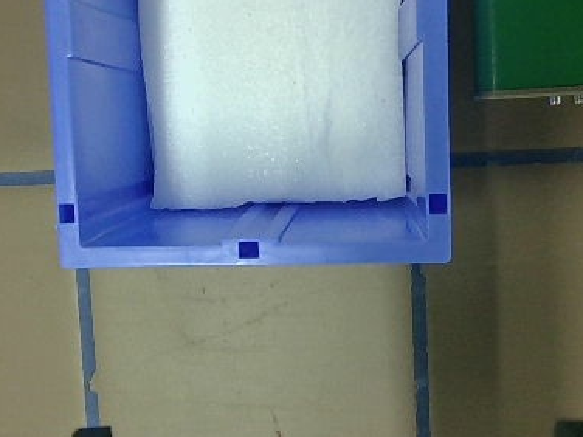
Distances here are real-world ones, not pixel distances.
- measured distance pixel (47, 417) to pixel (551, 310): 37.0 cm
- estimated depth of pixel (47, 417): 53.7 cm
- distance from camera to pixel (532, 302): 49.7 cm
